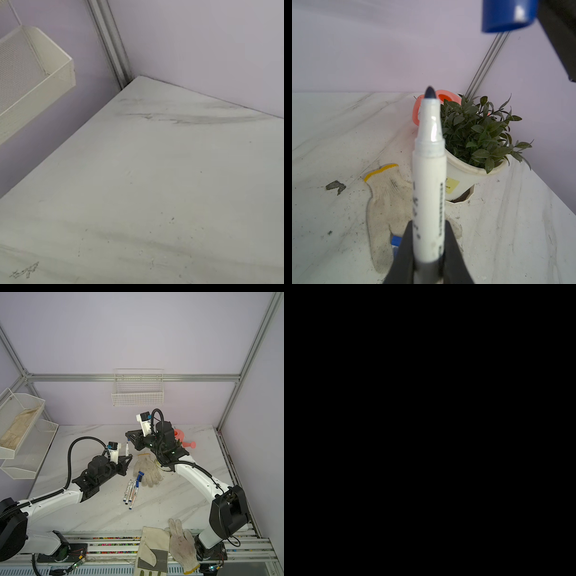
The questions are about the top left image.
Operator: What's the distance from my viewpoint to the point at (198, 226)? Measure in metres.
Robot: 0.509 metres
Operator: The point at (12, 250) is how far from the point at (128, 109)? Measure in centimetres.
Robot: 32.4 centimetres
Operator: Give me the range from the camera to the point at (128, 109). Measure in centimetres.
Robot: 73.7 centimetres
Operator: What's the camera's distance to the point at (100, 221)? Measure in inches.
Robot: 22.1 inches
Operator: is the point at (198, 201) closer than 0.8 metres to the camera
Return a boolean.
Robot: true
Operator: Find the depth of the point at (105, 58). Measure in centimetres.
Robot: 79.5 centimetres
